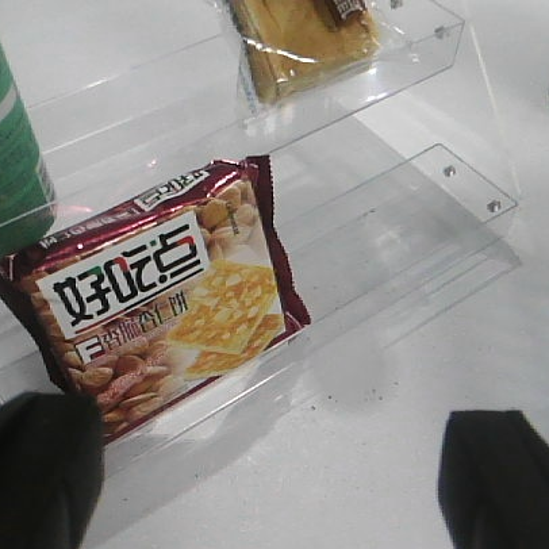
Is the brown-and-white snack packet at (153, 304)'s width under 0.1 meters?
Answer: No.
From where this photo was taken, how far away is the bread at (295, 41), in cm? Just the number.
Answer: 36.5
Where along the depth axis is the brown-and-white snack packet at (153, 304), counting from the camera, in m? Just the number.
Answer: 0.331
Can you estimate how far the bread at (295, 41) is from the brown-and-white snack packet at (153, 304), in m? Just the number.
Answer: 0.164
